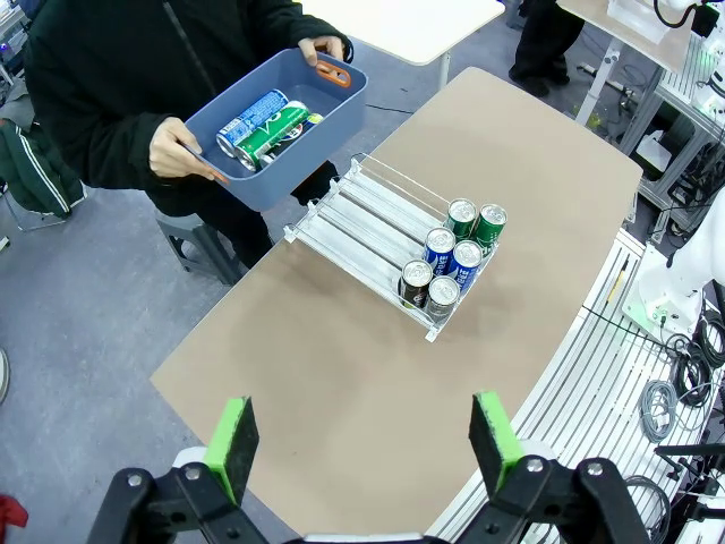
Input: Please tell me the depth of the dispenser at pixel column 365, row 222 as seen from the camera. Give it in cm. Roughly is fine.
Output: Maybe 87 centimeters.
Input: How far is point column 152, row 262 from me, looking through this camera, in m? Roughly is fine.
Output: Approximately 1.86 meters.
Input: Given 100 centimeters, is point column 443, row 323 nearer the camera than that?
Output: yes
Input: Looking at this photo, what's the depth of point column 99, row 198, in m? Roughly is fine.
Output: 2.05 meters, roughly.
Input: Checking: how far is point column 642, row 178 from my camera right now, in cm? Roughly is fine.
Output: Point column 642, row 178 sits about 176 centimeters away.
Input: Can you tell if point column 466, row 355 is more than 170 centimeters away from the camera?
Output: no
